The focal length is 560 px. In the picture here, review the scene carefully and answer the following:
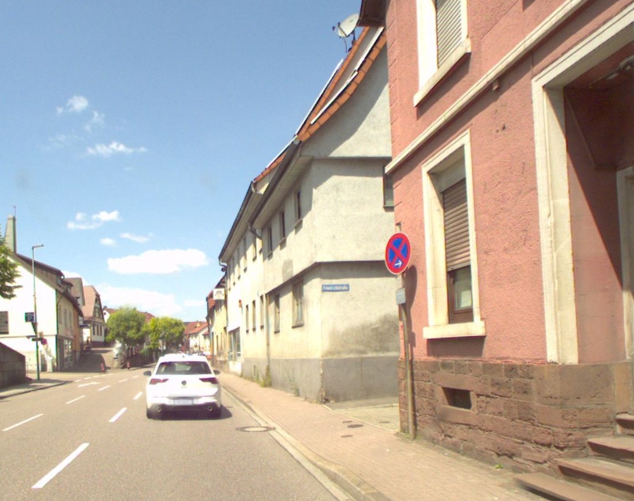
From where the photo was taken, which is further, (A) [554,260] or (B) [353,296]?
(B) [353,296]

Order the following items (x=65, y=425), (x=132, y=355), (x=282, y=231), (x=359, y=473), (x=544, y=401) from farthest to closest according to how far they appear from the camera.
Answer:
(x=132, y=355) > (x=282, y=231) > (x=65, y=425) > (x=359, y=473) > (x=544, y=401)

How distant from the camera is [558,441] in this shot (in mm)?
5451

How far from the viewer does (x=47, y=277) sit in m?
44.5

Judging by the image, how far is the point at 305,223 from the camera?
1462 cm

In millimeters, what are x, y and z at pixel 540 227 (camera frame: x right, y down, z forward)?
(1952, -154, 5869)

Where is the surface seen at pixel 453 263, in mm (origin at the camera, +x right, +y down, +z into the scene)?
(1633, 221, 7785)

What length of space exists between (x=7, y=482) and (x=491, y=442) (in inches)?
218

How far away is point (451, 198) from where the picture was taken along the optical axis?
7.92m

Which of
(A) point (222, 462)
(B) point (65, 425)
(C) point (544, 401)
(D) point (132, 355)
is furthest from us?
(D) point (132, 355)

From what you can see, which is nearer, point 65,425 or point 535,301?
point 535,301

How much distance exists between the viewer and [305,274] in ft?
49.2

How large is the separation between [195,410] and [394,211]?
5.83 meters

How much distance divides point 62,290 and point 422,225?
42.1 metres

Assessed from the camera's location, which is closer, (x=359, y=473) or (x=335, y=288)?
(x=359, y=473)

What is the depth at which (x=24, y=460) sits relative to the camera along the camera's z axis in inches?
267

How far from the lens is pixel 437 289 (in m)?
8.01

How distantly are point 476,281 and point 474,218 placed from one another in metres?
0.70

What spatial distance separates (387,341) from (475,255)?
24.0ft

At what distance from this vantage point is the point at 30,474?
6.01 m

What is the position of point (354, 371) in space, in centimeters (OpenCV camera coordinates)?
(80, 284, 1356)

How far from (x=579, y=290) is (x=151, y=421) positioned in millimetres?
8815

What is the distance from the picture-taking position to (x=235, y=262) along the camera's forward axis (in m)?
30.6
